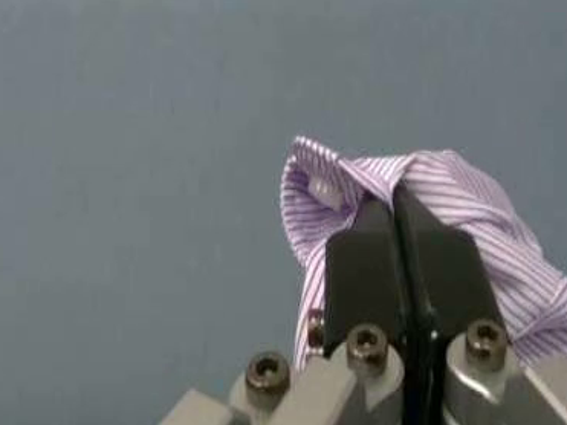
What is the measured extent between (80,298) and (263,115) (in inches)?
8.70

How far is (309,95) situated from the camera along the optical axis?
41.7cm

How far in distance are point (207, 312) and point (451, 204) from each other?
372mm

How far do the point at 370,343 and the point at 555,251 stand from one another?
1.427ft

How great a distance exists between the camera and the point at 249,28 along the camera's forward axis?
1.322 feet

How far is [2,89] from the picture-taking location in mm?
426

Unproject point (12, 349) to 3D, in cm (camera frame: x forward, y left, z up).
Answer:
(51.0, 26.0, -10.0)

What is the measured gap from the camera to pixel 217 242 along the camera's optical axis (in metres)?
0.463

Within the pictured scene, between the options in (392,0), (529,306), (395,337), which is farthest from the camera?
(392,0)

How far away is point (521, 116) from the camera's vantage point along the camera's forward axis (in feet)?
1.358

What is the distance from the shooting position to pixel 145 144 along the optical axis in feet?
1.431

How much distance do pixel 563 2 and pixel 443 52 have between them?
0.102 meters

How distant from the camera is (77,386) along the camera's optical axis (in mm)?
521

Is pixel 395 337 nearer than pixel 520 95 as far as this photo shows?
Yes

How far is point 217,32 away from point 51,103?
0.144m

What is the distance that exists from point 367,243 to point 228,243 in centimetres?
35.2

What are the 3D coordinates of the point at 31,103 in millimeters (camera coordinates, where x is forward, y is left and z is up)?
(429, 203, 66)

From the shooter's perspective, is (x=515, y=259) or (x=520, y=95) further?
(x=520, y=95)

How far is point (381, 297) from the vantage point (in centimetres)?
10.7

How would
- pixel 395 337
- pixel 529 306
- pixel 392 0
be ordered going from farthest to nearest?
1. pixel 392 0
2. pixel 529 306
3. pixel 395 337

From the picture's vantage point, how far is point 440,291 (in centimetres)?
10.4

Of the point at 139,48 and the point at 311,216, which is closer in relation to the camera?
the point at 311,216

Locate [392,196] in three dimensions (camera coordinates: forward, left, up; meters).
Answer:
(0.143, -0.032, 0.003)
